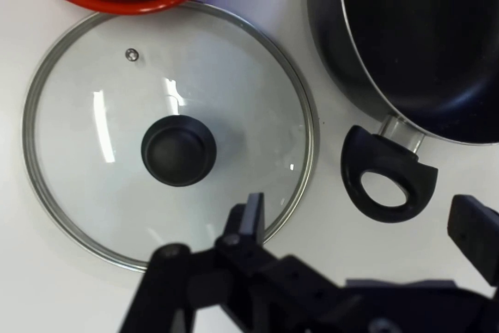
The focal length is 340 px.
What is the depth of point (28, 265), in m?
0.308
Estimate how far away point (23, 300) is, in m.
0.314
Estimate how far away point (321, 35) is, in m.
0.283
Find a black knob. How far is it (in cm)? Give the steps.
Position in the image: (177, 142)
Edges: (141, 150), (216, 150)
Size in pixels = 216 - 141 = 75 px
Real size ≈ 5.6 cm
Depth = focal length · real size / size in pixels = 340 · 5.6 / 75 = 25.4 cm
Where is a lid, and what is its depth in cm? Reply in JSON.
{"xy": [167, 120], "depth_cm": 26.6}
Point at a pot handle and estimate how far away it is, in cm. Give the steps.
Position in the image: (374, 155)
Edges: (364, 214), (399, 144)
Size in pixels = √((399 - 364)² + (214 - 144)²) = 78 px
Real size ≈ 5.8 cm
Depth = focal length · real size / size in pixels = 340 · 5.8 / 78 = 25.3 cm
